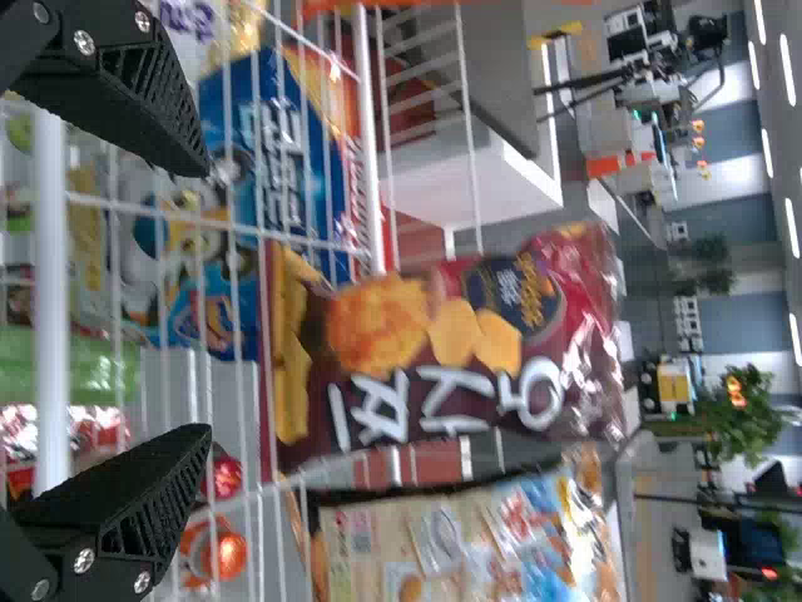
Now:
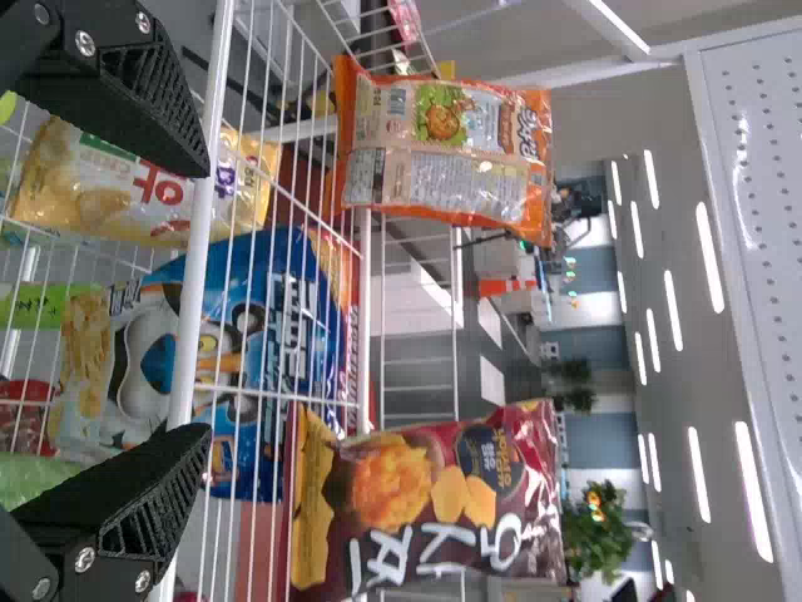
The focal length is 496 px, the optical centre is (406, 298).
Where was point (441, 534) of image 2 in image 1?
[445, 380]
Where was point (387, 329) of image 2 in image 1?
[481, 218]
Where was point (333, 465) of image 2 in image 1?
[308, 304]
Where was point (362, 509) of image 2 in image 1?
[341, 351]
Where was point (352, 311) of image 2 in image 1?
[353, 144]
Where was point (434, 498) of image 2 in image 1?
[432, 337]
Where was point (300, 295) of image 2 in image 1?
[281, 129]
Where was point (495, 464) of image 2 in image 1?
[518, 297]
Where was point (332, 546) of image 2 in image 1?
[312, 394]
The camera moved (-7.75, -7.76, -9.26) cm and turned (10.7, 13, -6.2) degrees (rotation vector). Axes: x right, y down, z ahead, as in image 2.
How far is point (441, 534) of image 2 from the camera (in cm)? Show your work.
Same point in image 1: (445, 380)
Lens distortion: small
Corrected for the turn = (445, 380) rotated by (-10.7, -13, 6.2) degrees = (316, 479)
Shift in x = 316 - 441 = -125 px
Pixels from centre = 316 - 406 = -90 px
Depth = (focal length · move right - pixels from centre · move ahead) / shift = (496 · (-7.75) - (-90) · (-9.26)) / (-125) = (-3844 - 833.4) / (-125) = -4677.4 / (-125) = 37.4 cm
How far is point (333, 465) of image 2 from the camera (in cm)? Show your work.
Same point in image 1: (308, 304)
Lens distortion: small
Corrected for the turn = (308, 304) rotated by (-10.7, -13, 6.2) degrees = (175, 384)
Shift in x = 175 - 333 = -158 px
Pixels from centre = 175 - 406 = -231 px
Depth = (focal length · move right - pixels from centre · move ahead) / shift = (496 · (-7.75) - (-231) · (-9.26)) / (-158) = (-3844 - 2139.06) / (-158) = -5983.06 / (-158) = 37.9 cm
